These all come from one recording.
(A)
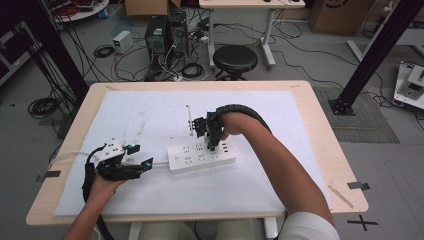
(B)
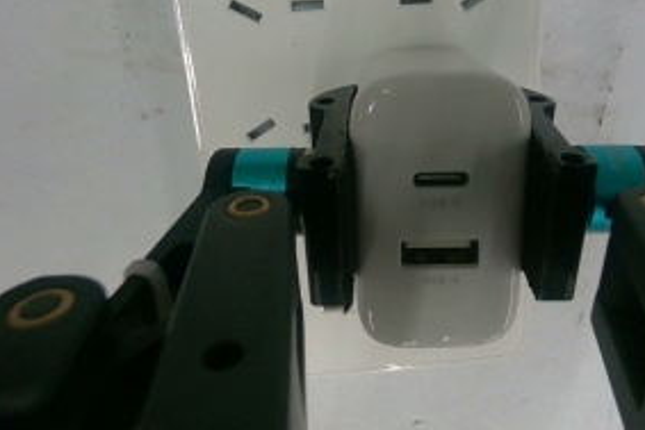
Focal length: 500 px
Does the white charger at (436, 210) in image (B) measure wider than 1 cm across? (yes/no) Yes.
